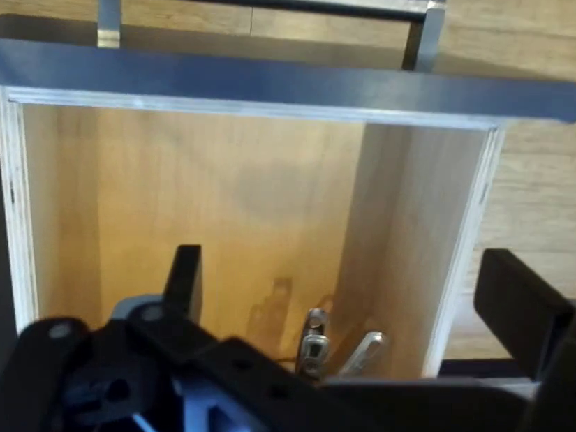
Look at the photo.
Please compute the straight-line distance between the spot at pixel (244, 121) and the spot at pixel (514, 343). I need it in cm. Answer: 24.5
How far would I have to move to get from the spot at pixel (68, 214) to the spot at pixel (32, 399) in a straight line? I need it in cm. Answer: 28.6
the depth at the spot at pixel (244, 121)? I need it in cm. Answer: 34.9
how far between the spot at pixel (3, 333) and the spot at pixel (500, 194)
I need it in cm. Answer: 122.7
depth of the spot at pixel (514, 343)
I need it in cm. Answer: 14.3
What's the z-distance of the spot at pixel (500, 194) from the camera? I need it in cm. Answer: 136.1
